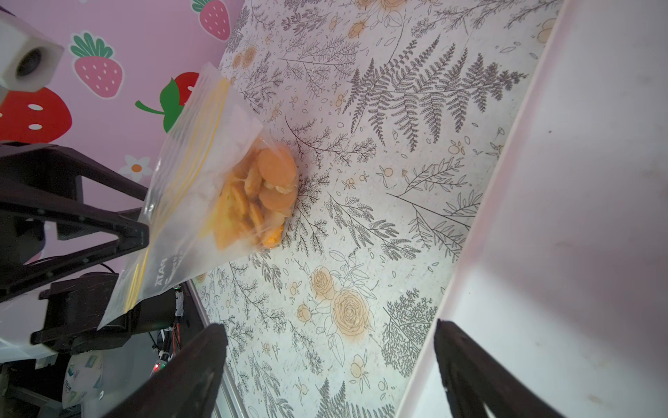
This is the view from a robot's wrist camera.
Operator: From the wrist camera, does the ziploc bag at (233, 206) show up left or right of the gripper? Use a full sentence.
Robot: Relative to the gripper, the ziploc bag is on the left.
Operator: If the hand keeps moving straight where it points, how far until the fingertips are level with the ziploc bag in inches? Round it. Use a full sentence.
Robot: Ignoring sideways offset, the ziploc bag is ahead of the fingertips along the gripper's pointing direction by 6 inches.
